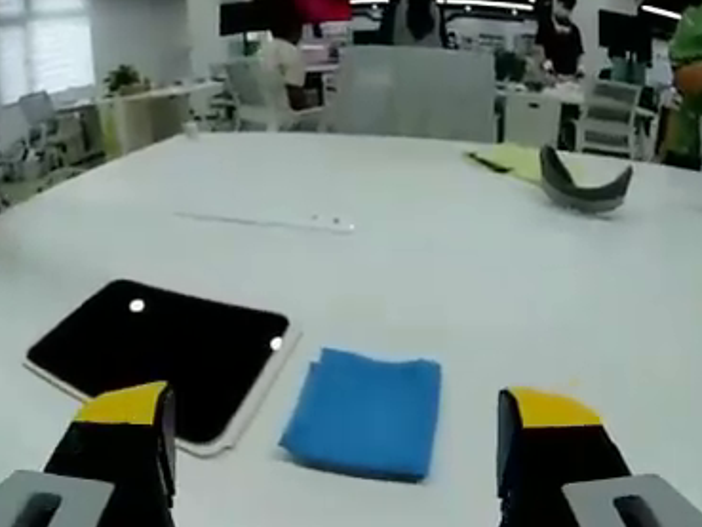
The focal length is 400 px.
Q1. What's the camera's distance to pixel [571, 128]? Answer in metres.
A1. It's 2.299 metres away.

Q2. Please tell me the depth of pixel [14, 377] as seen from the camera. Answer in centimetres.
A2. 21.2 centimetres.

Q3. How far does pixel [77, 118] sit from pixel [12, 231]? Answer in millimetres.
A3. Straight line: 3686 millimetres.

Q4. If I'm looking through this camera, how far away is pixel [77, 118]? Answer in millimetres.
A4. Its depth is about 3076 millimetres.

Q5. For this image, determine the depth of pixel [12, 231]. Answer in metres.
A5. I'd estimate 0.439 metres.

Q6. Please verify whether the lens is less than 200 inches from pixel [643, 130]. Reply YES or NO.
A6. YES

